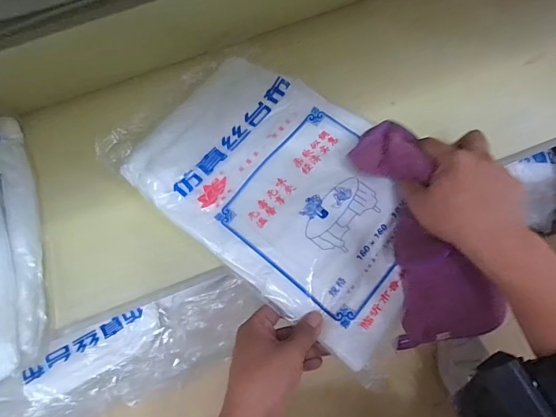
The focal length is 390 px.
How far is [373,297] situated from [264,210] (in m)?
0.15

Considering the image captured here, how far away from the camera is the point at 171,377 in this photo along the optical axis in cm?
59.4

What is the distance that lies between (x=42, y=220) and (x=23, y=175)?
0.07m

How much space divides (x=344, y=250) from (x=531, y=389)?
0.19 meters

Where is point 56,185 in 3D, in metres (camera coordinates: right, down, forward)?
(-0.269, -0.028, 0.477)

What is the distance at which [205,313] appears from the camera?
1.952 ft

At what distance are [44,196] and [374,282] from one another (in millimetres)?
396

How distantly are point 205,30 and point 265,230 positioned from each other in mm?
327

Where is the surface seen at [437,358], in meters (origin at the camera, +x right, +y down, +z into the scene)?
(0.337, 0.316, 0.820)

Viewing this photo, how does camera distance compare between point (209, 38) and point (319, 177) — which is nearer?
point (319, 177)

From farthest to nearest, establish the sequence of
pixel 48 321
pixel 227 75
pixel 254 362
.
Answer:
pixel 227 75 > pixel 48 321 > pixel 254 362

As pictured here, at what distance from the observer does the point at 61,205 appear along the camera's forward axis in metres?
0.47

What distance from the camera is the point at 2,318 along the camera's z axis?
39.4 centimetres

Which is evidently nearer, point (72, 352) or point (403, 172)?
point (403, 172)

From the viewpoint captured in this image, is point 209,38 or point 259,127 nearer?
point 259,127

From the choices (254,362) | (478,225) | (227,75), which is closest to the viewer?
(478,225)

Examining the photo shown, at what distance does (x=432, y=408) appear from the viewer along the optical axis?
2.671 feet

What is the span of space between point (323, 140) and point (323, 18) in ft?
0.79

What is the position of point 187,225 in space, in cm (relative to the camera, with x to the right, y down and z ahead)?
(-10.1, 1.9, 43.5)

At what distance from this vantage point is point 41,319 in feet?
1.34

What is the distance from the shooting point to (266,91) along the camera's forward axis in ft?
1.58

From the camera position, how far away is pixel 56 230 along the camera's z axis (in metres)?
0.45

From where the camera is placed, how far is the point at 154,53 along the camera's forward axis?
0.56m
